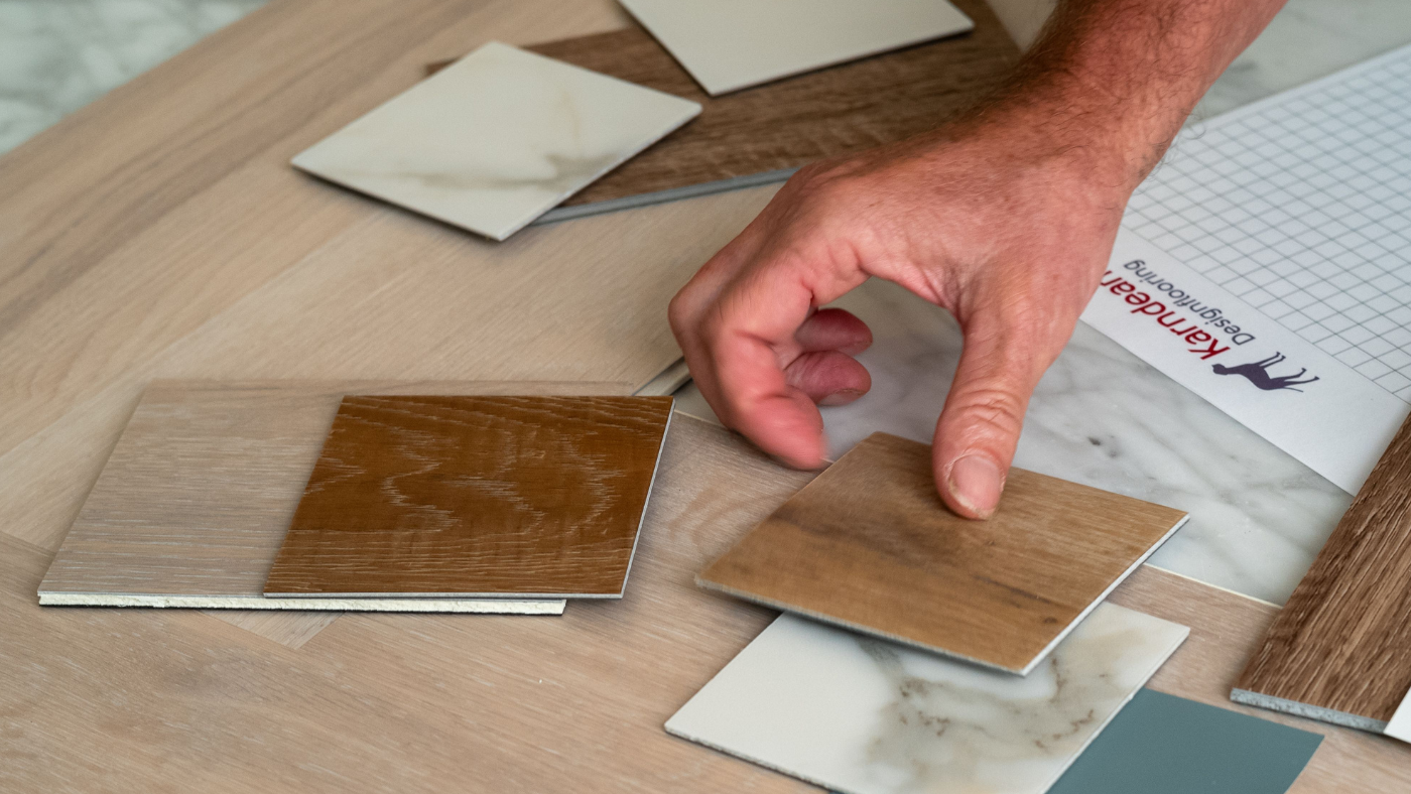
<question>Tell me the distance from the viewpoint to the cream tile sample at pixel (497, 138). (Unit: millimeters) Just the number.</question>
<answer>568</answer>
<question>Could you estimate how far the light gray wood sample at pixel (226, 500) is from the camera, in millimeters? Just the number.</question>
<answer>435</answer>
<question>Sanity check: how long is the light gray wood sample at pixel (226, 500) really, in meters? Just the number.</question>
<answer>0.159</answer>
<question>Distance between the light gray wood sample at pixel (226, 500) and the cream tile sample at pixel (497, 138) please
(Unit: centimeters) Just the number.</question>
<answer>18.7</answer>
